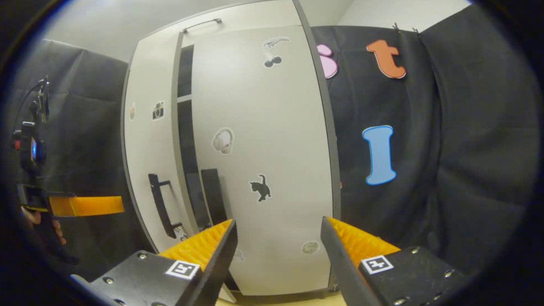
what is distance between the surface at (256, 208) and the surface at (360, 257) 30.0 cm
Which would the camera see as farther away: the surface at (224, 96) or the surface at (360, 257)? the surface at (224, 96)
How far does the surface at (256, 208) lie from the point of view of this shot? 35.4 cm
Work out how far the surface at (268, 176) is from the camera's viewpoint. 34.5 cm
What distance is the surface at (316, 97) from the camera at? 31.9 cm
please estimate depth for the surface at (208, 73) 34.7 cm
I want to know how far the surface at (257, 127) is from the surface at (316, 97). 13.3 cm
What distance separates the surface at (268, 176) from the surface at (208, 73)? 29.0 cm
